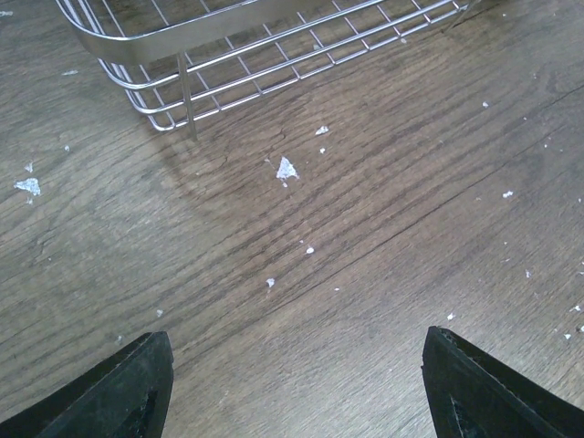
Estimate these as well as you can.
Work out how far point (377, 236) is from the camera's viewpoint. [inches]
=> 9.6
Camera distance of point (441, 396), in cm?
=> 8.4
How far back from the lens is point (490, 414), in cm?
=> 6.3
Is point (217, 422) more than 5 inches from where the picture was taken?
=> yes
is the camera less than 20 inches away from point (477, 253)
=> yes
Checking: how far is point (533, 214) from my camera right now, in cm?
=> 26.4
